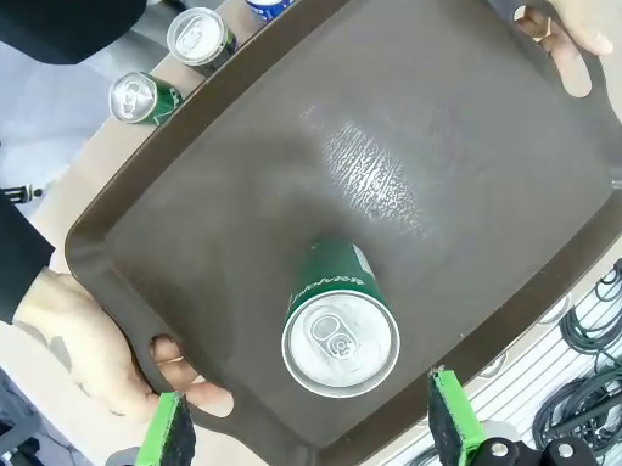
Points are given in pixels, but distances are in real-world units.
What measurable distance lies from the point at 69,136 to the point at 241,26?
1180 millimetres

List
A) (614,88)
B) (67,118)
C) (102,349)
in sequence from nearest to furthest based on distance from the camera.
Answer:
(102,349) → (614,88) → (67,118)

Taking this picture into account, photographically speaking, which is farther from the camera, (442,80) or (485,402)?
(485,402)

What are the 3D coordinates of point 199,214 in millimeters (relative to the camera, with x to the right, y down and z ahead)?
(-88, -15, 340)

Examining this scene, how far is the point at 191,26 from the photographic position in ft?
1.175

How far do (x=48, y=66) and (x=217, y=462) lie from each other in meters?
1.472

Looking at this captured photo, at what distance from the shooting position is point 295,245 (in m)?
0.344

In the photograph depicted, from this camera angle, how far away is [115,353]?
261 mm

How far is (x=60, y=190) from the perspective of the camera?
20.75 inches

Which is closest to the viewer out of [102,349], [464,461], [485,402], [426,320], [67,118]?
[464,461]

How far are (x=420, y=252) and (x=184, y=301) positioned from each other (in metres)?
0.197

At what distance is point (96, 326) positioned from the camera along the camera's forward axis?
0.261 m

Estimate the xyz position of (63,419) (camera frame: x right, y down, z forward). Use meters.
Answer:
(-0.399, 0.292, 0.587)

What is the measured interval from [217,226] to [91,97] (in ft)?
4.299

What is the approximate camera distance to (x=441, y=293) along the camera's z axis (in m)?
0.354

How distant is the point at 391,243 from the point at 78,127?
4.611 feet

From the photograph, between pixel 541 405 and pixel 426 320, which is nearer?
pixel 426 320

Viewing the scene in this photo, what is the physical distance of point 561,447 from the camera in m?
0.091

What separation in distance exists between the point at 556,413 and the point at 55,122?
1.708m

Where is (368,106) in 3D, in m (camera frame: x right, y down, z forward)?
(0.043, -0.096, 0.325)

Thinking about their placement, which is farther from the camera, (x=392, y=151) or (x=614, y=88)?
(x=614, y=88)

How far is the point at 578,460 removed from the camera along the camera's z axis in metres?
0.086

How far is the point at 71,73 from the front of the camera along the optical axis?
134.6cm
